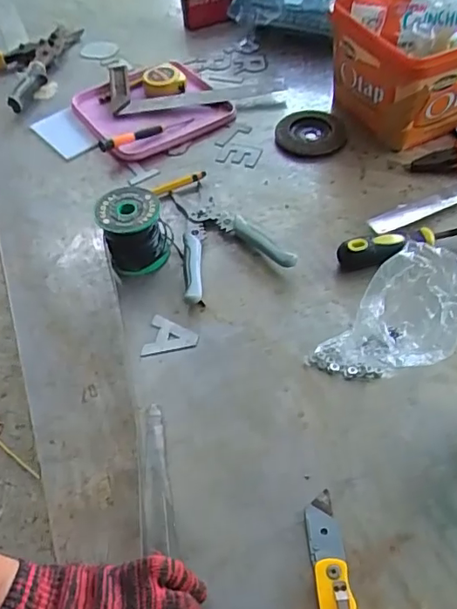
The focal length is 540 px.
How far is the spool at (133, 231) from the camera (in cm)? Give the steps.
Edges: (119, 188), (150, 273)
Physical span ≈ 10.0 cm
Span in pixels = √((150 − 119)² + (273 − 188)²) = 90 px
Distance from the camera = focal length × physical span / span in pixels = 540 × 10.0 / 90 = 60.0 cm
